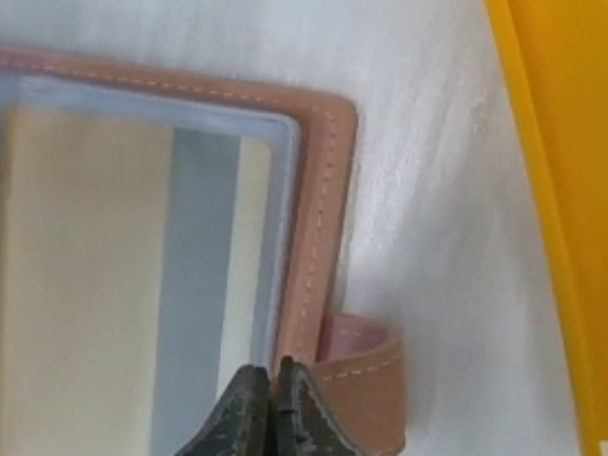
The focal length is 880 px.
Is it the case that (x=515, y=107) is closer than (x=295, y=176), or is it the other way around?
(x=515, y=107)

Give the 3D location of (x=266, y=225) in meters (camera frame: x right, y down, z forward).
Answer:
(-0.007, 0.000, 0.164)

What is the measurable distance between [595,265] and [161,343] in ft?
0.289

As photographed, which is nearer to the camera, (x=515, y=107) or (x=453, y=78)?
(x=515, y=107)

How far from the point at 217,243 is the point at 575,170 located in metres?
0.072

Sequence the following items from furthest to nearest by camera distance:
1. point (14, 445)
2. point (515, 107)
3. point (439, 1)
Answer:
point (14, 445), point (439, 1), point (515, 107)

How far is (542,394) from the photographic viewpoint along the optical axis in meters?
0.160

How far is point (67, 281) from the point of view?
177mm

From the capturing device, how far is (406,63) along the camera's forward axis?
0.523ft

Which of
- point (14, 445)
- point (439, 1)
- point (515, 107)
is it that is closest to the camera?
point (515, 107)

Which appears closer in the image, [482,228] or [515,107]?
[515,107]

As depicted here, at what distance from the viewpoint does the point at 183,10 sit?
171 millimetres

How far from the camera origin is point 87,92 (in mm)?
171

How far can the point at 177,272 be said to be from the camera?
170 millimetres

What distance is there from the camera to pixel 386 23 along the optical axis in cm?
16.0

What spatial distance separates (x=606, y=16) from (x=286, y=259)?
0.076 metres

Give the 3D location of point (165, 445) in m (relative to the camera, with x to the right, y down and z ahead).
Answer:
(-0.028, 0.045, 0.177)

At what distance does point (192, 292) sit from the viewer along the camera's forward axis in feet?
0.556

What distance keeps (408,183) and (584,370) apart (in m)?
0.051

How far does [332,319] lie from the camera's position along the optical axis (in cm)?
16.7

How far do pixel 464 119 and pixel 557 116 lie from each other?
3.8cm

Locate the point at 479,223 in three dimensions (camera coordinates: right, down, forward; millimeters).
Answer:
(32, -1, 159)
